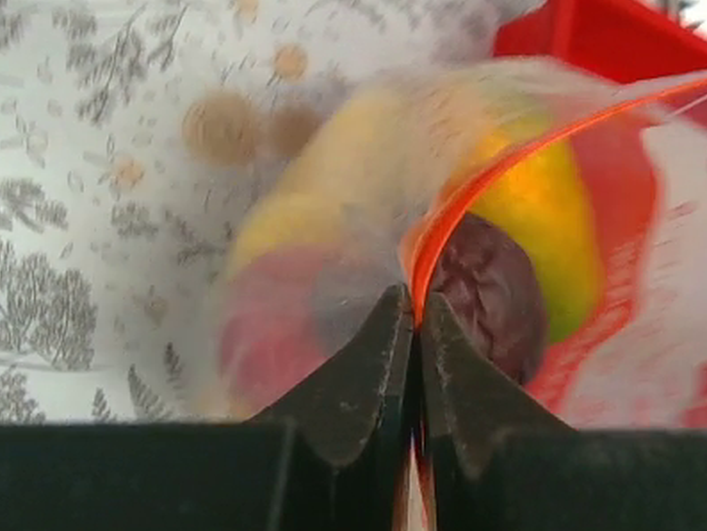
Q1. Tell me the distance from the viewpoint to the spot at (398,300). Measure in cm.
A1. 13.2 cm from the camera.

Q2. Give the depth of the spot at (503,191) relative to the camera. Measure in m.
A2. That's 0.220 m.

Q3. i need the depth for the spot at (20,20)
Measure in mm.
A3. 315 mm.

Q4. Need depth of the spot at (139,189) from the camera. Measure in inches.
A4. That's 13.6 in.

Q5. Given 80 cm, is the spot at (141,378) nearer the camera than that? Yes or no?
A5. Yes.

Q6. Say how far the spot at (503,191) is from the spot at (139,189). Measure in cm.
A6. Looks like 19.5 cm.

